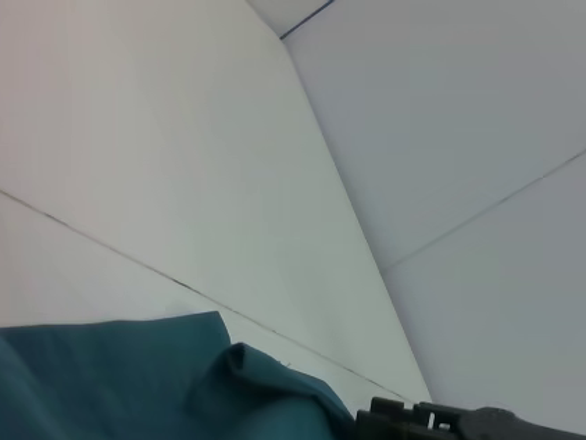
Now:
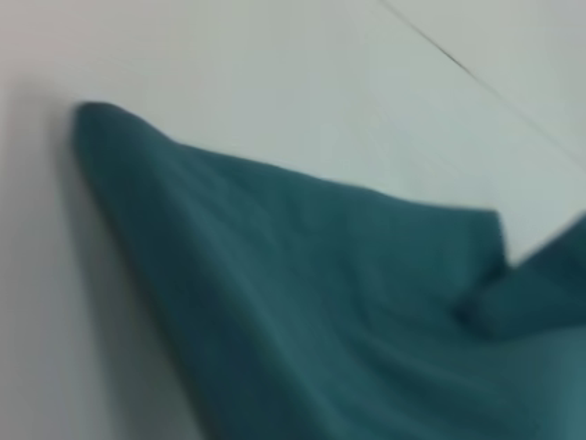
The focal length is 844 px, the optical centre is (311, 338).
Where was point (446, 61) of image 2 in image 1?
[178, 286]
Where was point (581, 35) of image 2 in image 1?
[304, 241]
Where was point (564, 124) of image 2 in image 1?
[294, 319]
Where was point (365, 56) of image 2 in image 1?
[100, 295]
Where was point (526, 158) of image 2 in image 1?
hidden
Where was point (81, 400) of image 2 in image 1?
out of view
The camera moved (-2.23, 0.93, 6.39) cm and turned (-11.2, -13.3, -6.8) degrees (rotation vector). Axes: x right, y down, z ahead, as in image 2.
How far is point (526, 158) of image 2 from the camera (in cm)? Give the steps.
Match in image 1: hidden, so can't triangulate
Estimated depth: about 50.3 cm
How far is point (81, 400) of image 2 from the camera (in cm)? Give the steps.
Match in image 1: out of view, so can't triangulate
Estimated depth: about 20.4 cm
